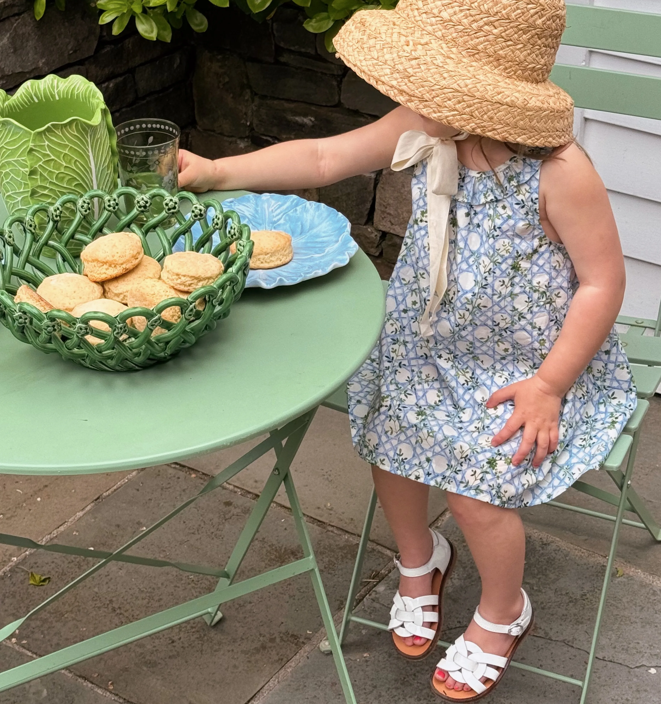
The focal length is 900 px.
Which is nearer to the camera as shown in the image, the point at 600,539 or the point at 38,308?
the point at 38,308

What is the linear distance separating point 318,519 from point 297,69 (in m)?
1.49

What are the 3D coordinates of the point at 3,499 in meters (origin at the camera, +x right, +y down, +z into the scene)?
(-0.85, 0.39, 2.36)

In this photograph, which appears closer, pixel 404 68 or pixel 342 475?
pixel 404 68

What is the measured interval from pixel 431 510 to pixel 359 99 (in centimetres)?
133

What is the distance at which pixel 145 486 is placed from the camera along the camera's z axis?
2.41m

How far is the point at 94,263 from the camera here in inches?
48.2

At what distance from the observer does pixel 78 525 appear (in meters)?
2.28

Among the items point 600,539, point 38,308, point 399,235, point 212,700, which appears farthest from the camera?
point 399,235

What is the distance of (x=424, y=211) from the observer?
1623mm

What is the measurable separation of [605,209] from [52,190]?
884 millimetres

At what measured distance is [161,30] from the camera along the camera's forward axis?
2.68 meters

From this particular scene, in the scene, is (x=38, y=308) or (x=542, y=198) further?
(x=542, y=198)

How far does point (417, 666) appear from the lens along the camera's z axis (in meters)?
1.89

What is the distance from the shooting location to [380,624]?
75.7 inches

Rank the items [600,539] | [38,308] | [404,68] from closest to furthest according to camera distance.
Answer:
[38,308]
[404,68]
[600,539]

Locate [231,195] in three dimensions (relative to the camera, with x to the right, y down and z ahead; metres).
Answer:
(-0.18, -0.29, 1.67)

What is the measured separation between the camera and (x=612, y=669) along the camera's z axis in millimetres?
1878

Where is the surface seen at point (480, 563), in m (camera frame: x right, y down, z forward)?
(0.28, 0.39, 1.67)

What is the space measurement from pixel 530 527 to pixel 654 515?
322mm

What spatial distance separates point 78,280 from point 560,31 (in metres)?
0.83

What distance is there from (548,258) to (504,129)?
0.97 feet

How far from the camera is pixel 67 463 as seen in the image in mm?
1040
